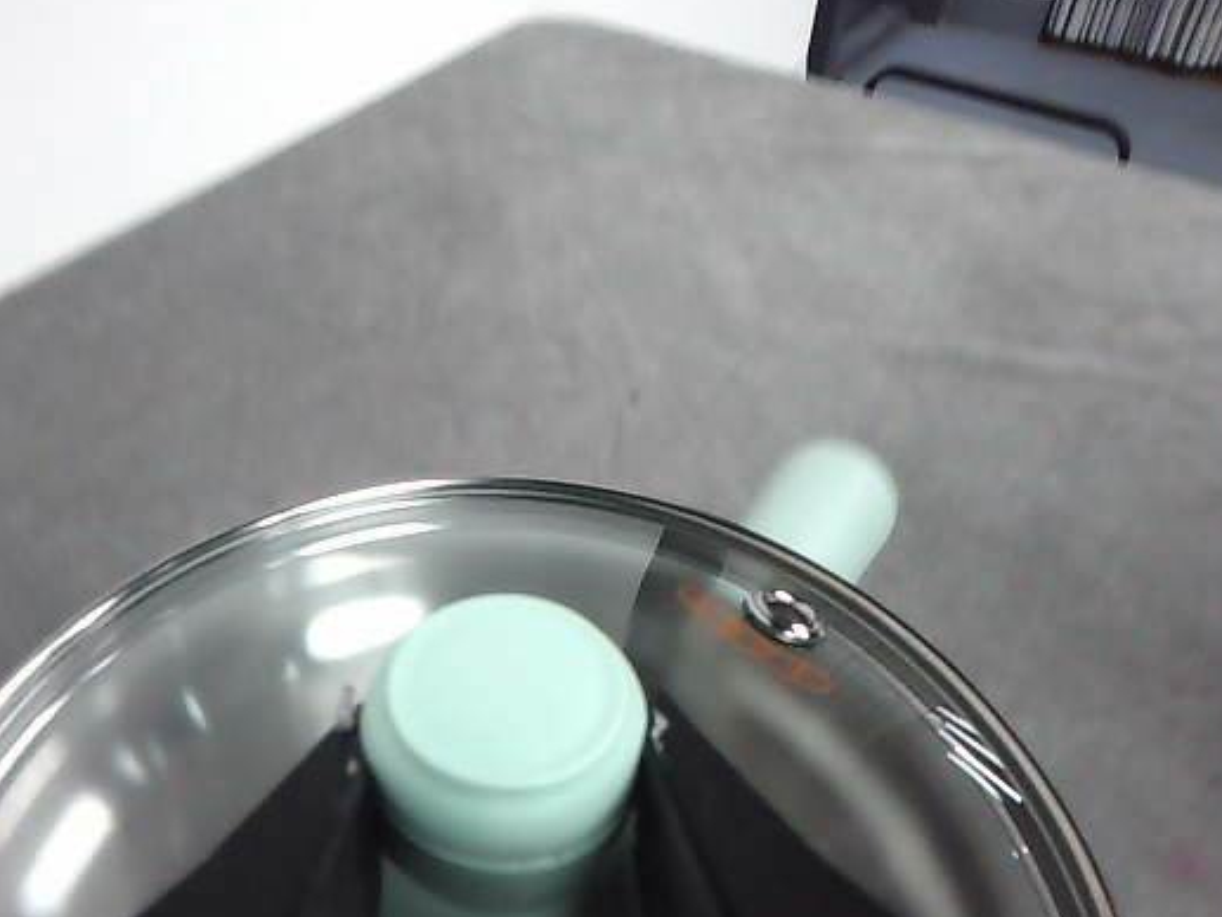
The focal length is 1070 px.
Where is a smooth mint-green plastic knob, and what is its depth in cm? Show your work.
Pixel: (502, 712)
Edge pixels: (462, 864), (540, 599)
Span in pixels = √((540 − 462)² + (864 − 599)²) = 276 px
Physical span ≈ 3.1 cm
Depth = focal length × physical span / span in pixels = 1070 × 3.1 / 276 = 12.0 cm
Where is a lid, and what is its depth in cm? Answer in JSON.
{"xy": [145, 731], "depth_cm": 16.8}
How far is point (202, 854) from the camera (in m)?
0.163
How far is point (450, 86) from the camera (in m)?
0.714
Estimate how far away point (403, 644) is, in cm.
11.8
